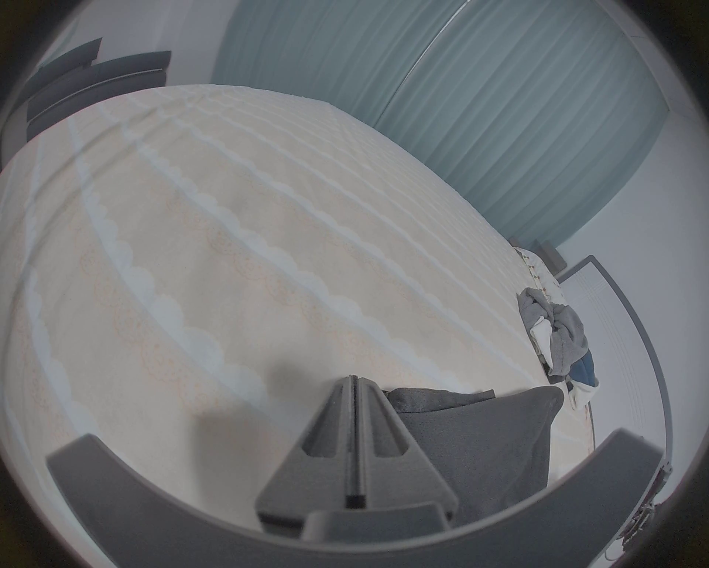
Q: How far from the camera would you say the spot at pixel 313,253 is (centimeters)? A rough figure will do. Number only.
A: 15
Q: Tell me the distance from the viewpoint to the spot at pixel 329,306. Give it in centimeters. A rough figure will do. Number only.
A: 13
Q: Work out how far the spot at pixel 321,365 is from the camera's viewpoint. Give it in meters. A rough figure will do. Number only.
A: 0.11
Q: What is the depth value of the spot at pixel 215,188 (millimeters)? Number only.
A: 138
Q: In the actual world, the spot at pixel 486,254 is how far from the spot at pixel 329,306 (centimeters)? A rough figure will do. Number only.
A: 51
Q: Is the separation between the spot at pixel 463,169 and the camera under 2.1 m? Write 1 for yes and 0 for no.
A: 1
